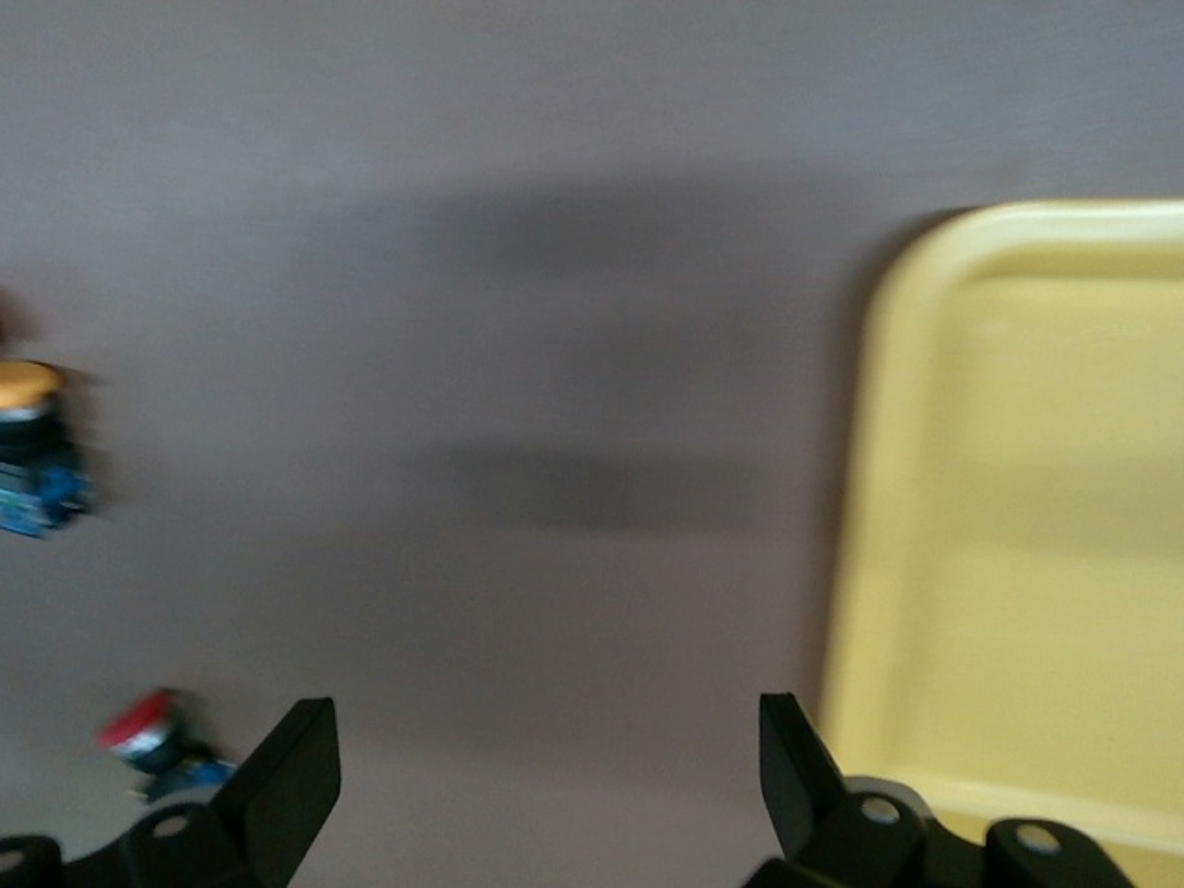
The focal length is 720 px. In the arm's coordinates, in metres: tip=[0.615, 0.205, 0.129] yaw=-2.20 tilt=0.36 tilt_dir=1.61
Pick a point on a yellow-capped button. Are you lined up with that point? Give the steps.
Yellow-capped button: at (26, 383)
Where the gripper would land: (660, 492)
Error right in the image ≈ -0.290 m
Error up in the image ≈ 0.034 m
Image right, in the arm's axes = (cos(yaw), sin(yaw)) = (cos(-2.20), sin(-2.20)) = (-0.589, -0.808)
Image up, in the arm's axes = (-sin(yaw), cos(yaw)) = (0.808, -0.589)
Move = error right * image right + error up * image up = -0.290 * (-0.589, -0.808) + 0.034 * (0.808, -0.589) = (0.198, 0.214) m
Target = tip + move = (0.615, 0.205) + (0.198, 0.214) = (0.813, 0.419) m
Distance to move = sqrt(0.198^2 + 0.214^2) = 0.292 m
Lined up (within 0.02 m)? 0.292 >= 0.02, so no
